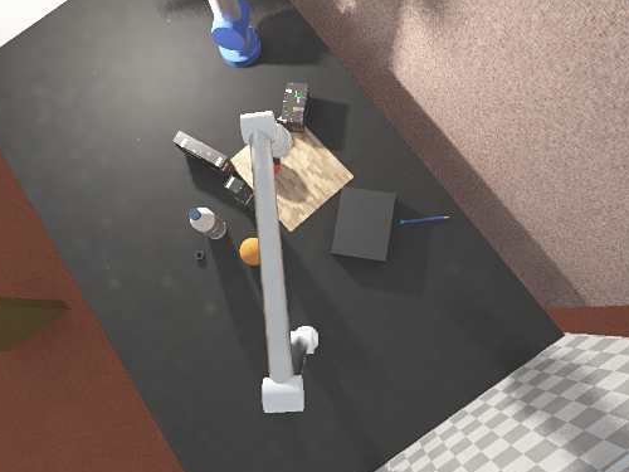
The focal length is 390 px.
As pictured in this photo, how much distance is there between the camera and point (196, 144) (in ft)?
3.779

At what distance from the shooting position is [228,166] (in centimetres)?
117.2

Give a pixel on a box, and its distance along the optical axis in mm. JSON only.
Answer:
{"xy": [204, 154], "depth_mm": 1144}

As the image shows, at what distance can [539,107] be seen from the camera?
0.910 meters

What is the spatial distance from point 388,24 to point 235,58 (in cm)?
48.7

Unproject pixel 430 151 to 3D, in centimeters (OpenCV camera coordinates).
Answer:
(43.9, -31.7, 150.0)

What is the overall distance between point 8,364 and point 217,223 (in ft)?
5.156

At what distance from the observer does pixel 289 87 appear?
119.5cm

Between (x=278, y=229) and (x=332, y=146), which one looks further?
(x=332, y=146)

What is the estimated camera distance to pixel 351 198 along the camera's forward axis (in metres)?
1.136

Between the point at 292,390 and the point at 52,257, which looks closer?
the point at 292,390

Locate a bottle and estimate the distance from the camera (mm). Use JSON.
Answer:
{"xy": [206, 223], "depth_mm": 1052}

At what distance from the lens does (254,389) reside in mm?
1084

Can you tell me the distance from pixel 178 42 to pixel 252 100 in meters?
0.345

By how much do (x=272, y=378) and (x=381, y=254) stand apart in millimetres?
578

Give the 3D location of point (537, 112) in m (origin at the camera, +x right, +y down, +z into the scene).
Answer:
(0.511, -0.281, 0.922)

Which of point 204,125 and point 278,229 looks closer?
point 278,229

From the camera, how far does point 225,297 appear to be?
1.145 metres

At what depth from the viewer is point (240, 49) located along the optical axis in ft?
4.132
